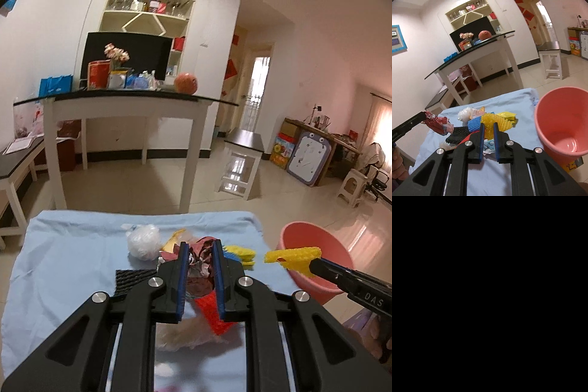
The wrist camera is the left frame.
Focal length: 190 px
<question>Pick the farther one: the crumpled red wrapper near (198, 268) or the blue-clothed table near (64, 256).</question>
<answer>The blue-clothed table is further away.</answer>
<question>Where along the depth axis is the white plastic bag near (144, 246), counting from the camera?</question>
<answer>It's about 0.281 m away.</answer>
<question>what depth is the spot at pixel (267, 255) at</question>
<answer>Its depth is about 0.224 m.</answer>
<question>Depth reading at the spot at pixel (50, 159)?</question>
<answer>Looks like 0.532 m.</answer>
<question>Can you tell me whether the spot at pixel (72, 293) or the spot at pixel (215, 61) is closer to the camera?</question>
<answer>The spot at pixel (72, 293), by the look of it.</answer>
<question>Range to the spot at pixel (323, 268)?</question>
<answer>The spot at pixel (323, 268) sits about 0.152 m away.</answer>
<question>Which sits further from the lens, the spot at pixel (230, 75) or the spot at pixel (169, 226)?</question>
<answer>The farther one is the spot at pixel (230, 75).</answer>
